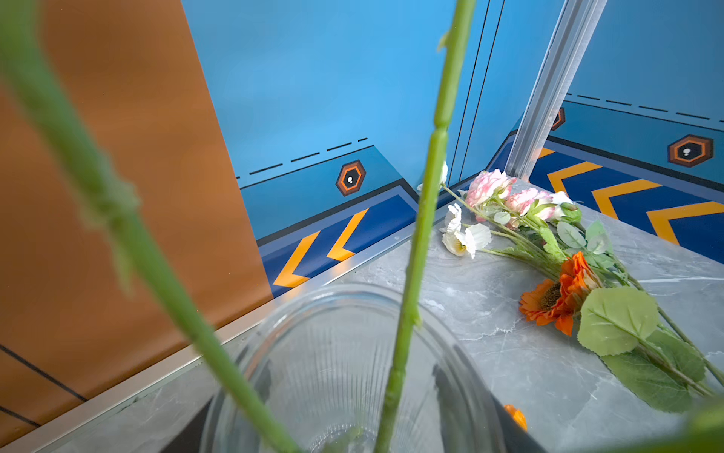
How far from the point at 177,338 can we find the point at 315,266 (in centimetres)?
17.8

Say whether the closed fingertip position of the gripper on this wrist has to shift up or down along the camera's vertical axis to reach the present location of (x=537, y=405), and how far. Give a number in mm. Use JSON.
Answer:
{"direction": "down", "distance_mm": 107}

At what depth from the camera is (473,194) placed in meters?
0.391

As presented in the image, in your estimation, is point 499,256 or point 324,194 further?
point 499,256

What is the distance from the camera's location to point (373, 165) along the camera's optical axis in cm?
34.6

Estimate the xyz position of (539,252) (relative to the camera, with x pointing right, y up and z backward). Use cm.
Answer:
(25.3, -3.9, -34.2)

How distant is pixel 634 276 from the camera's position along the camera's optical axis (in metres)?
0.342

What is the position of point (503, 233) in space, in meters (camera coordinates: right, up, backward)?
(0.224, -0.016, -0.374)

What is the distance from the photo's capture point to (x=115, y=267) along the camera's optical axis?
217mm

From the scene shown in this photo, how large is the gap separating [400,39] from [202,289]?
33.8 cm

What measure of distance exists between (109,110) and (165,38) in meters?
0.060

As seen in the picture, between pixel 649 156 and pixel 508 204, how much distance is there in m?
0.275

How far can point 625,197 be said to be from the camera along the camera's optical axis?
47.1 cm

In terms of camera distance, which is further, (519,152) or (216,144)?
(519,152)

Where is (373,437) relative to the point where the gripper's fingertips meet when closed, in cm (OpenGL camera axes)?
(0.9, -3.3, -1.1)

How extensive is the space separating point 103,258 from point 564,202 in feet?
1.903

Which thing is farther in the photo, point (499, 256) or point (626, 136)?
point (626, 136)

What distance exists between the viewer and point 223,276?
288 mm

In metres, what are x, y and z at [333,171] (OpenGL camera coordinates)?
(-0.023, 0.057, -0.311)

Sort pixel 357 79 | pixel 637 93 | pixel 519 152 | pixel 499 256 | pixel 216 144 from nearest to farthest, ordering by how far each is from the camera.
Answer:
pixel 216 144 < pixel 357 79 < pixel 499 256 < pixel 637 93 < pixel 519 152

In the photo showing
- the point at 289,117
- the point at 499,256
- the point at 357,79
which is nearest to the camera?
the point at 289,117

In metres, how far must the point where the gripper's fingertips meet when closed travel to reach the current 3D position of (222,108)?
0.211

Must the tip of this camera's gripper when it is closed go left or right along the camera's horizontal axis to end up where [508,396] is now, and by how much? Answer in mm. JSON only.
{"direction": "right", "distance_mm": 148}

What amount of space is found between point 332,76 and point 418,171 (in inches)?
8.23

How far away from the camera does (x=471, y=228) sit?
1.193ft

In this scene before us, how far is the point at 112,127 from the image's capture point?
0.178 meters

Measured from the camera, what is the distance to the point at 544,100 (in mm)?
503
